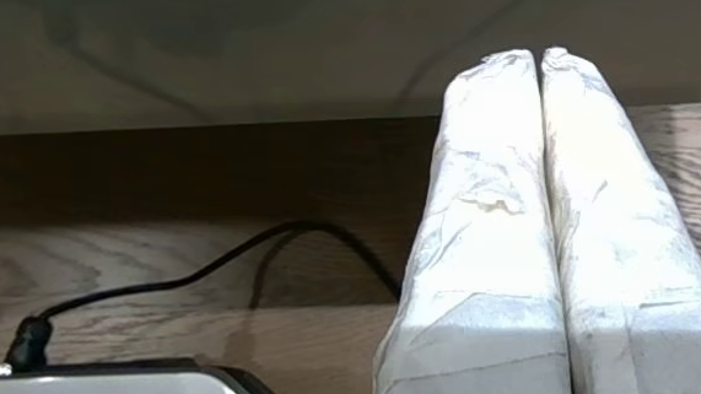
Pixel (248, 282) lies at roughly 35 inches from the camera.
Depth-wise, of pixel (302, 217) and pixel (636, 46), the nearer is pixel (636, 46).
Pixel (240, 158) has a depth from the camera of 36 inches.
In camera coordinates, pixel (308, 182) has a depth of 35 inches.
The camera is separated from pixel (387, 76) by 17 inches.
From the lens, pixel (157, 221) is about 36 inches away.
